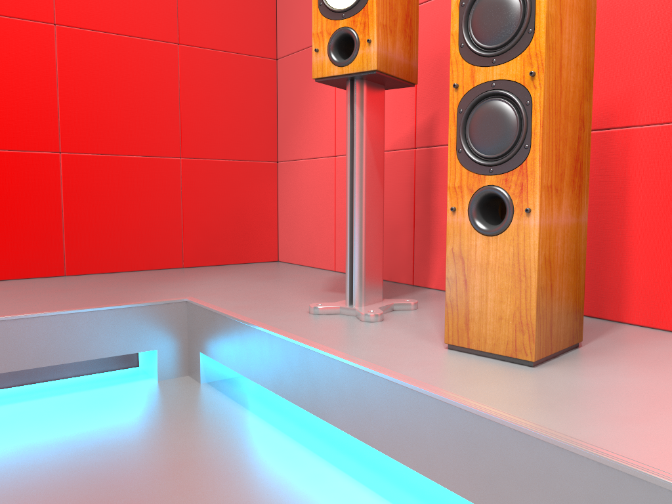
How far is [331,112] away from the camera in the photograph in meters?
2.51

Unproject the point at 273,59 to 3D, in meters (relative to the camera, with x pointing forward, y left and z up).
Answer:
(2.86, 0.30, 0.95)

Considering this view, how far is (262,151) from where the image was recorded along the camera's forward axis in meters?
2.86

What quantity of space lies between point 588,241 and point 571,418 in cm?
84

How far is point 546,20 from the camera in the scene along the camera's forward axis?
105 centimetres

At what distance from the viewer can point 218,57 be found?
2.69 m

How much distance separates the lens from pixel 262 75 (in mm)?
2828

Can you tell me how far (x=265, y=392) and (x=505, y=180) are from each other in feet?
3.18

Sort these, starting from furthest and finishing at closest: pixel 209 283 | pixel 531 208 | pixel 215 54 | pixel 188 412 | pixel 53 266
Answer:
pixel 215 54 > pixel 53 266 > pixel 209 283 > pixel 188 412 > pixel 531 208

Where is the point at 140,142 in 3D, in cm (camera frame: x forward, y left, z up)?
(252, 84, 48)

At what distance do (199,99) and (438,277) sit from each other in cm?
140

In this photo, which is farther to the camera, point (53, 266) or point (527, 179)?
point (53, 266)

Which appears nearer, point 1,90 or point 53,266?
point 1,90

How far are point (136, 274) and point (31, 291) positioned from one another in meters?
0.49

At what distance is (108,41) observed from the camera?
7.91ft

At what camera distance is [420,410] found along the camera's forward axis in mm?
989

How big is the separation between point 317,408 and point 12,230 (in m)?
1.64

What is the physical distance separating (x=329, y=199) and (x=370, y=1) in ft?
3.85

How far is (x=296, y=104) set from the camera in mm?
2743

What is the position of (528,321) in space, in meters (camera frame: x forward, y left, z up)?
(1.11, -0.37, -0.13)

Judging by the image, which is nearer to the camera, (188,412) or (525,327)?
(525,327)

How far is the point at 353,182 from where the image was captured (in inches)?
63.0

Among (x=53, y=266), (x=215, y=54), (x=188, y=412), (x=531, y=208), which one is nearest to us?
(x=531, y=208)
